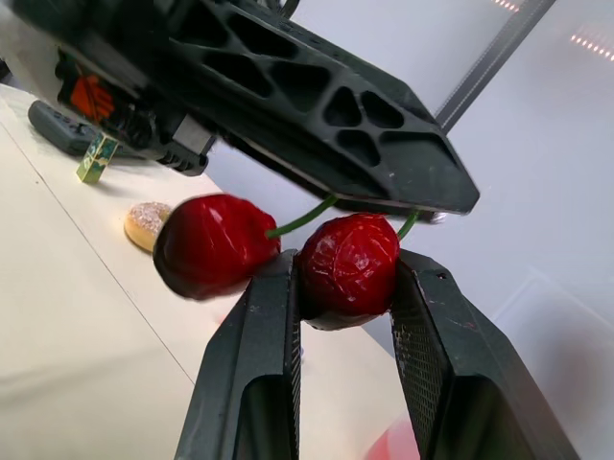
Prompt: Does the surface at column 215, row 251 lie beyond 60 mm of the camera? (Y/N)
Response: Y

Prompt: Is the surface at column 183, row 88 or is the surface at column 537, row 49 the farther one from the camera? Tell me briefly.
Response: My answer is the surface at column 537, row 49.

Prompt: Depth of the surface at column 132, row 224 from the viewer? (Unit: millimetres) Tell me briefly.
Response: 447 mm or so.

